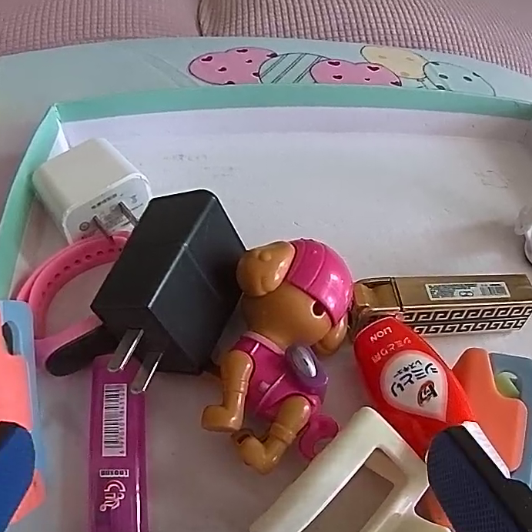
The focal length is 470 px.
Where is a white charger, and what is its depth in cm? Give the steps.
Pixel: (89, 191)
Opposite edges: (53, 219), (133, 164)
Apparent span = √((133 - 53)² + (219 - 164)²) = 97 px
Actual span ≈ 4.1 cm
Depth = focal length × actual span / apparent span = 470 × 4.1 / 97 = 19.9 cm
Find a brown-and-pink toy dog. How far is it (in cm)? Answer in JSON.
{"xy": [280, 346], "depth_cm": 15.5}
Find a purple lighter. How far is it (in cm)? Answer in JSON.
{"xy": [115, 463], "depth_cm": 14.7}
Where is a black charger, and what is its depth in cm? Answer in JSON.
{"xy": [175, 279], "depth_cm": 14.5}
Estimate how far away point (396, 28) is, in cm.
39.0
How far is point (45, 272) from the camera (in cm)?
18.5
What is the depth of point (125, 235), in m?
0.193
